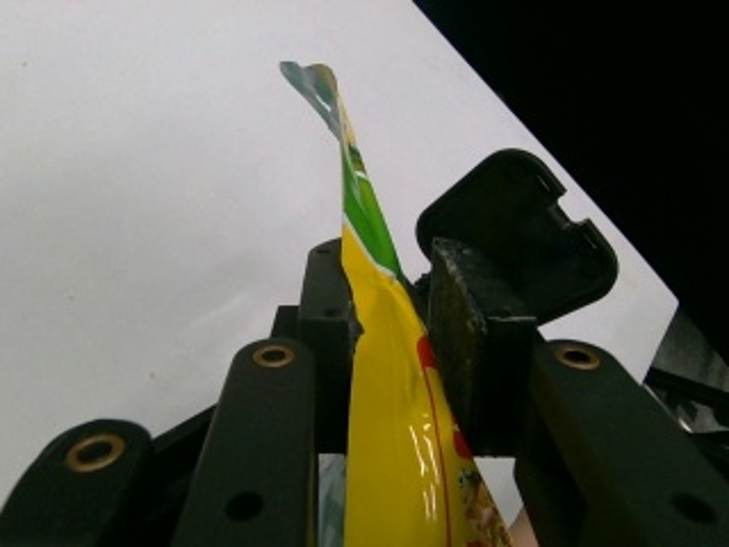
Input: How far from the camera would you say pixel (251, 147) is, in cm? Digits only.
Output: 33.2
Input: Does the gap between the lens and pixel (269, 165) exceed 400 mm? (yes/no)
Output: no
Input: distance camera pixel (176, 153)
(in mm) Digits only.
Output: 306
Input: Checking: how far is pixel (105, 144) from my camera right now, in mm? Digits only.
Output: 287
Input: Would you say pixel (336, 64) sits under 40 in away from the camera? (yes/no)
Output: yes
